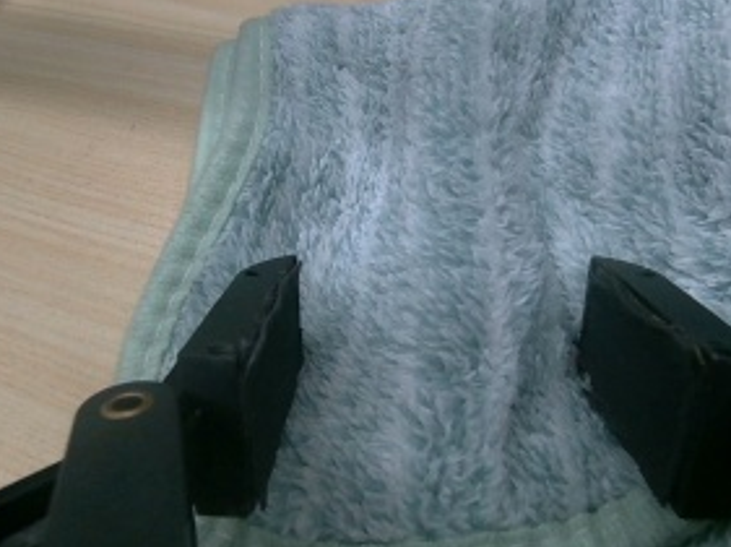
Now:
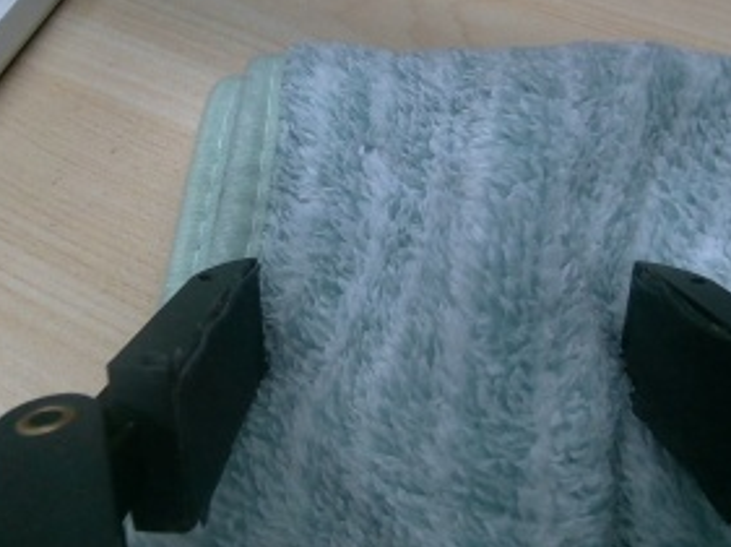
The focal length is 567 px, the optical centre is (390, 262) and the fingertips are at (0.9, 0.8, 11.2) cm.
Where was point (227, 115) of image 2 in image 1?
[227, 70]
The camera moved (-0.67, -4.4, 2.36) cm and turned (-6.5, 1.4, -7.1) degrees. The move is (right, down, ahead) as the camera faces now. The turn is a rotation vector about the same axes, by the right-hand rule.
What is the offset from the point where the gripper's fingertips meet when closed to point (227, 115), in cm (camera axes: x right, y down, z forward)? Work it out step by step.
Match in image 1: (227, 70)
Lens distortion: small
With the camera's turn undone = (227, 70) rotated by (6.5, -1.4, 7.1) degrees = (234, -28)
Shift in y = -28 − 115 = -143 px
Pixels from centre = -28 − 262 = -290 px
Depth = (focal length × move down − pixels from centre × move ahead) ÷ shift = (567 × (-4.4) − (-290) × 2.36) ÷ (-143) = (-2494.8 − (-684.4)) ÷ (-143) = -1810.4 ÷ (-143) = 12.7 cm
Right of the camera = (x − centre x) × depth ÷ focal length = (227 − 390) × 12.7 ÷ 567 = -3.7 cm
Down from the camera = (y − centre y) × depth ÷ focal length = (115 − 262) × 12.7 ÷ 567 = -3.3 cm
From the fingertips = (right, down, depth) − fingertips = (-3.7, -3.3, 12.7) − (0.9, 0.8, 11.2) = (-4.6, -4.1, 1.5) cm
Is that point where the fingertips would close? no
